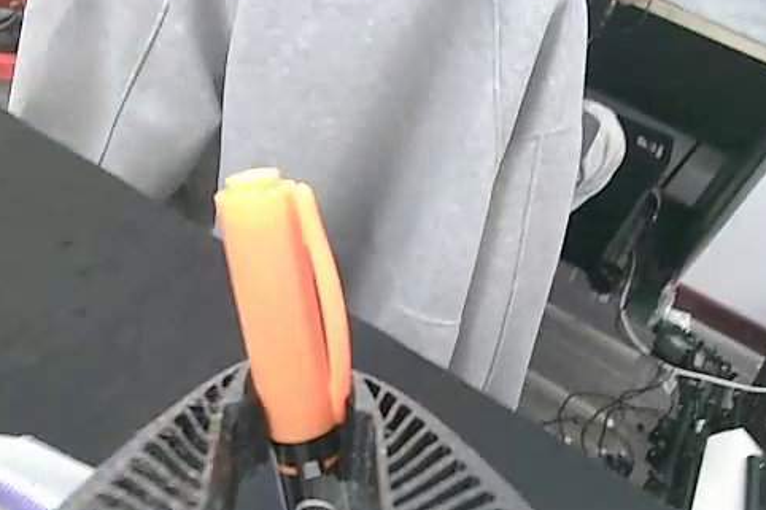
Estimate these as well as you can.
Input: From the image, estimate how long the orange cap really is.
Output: approx. 4.9 centimetres
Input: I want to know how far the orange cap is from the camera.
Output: approx. 12.4 centimetres
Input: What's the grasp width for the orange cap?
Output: approx. 1.9 centimetres
